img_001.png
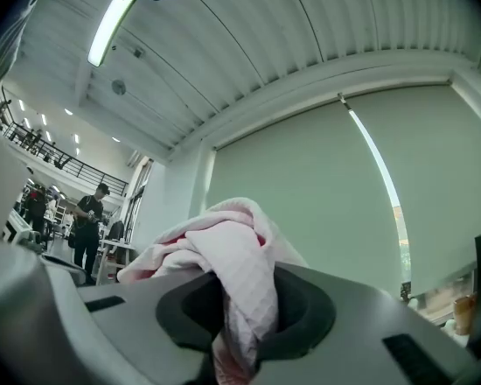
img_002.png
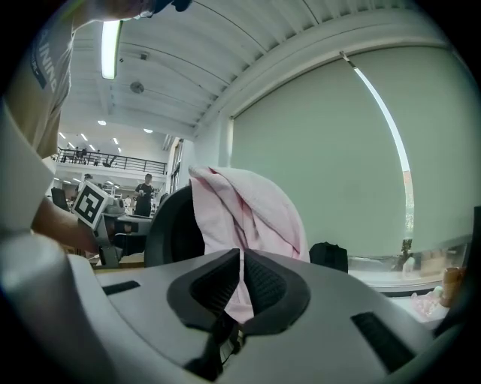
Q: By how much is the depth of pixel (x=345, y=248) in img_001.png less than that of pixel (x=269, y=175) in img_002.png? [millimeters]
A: 467 millimeters
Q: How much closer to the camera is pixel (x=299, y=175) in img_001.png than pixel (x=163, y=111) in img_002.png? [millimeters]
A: 691 millimeters
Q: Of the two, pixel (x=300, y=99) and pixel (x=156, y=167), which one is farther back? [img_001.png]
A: pixel (x=156, y=167)
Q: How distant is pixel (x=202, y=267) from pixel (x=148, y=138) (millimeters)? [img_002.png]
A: approx. 8751 millimeters
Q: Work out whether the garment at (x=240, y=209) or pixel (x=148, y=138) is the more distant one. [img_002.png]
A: pixel (x=148, y=138)
